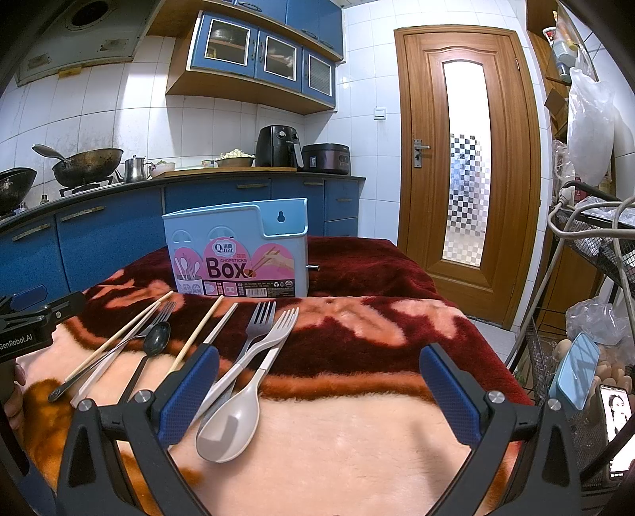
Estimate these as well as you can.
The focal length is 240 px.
Which is the far one, the surface at <435, 245> or the surface at <228, 470>?
=> The surface at <435, 245>.
Which one is more in the foreground, the surface at <424, 198> or the surface at <289, 300>?
=> The surface at <289, 300>.
Which has the lower depth value, the surface at <245, 83> or the surface at <349, 203>?
=> The surface at <245, 83>.
Looking at this photo, what's the depth of the surface at <291, 420>? A rough figure will do. Say it as you would aloud.
=> Thirteen centimetres.
how far away is the surface at <291, 420> from the surface at <245, 83>
A rough figure will do. Say it as you would aloud.
=> One hundred forty centimetres.
What's the as-the-crow-flies distance from the surface at <289, 300> to the surface at <424, 198>? A rough figure will do. Say it as you would aloud.
=> One hundred thirty-two centimetres.
